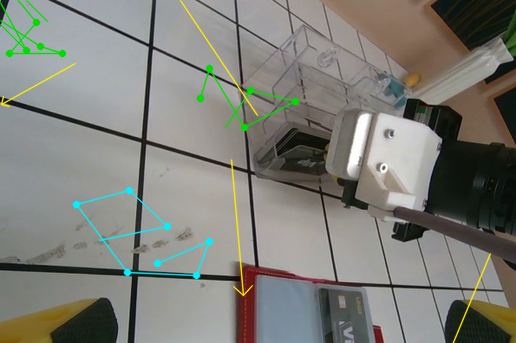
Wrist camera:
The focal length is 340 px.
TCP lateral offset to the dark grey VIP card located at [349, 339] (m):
0.063 right
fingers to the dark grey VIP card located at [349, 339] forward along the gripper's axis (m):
0.144
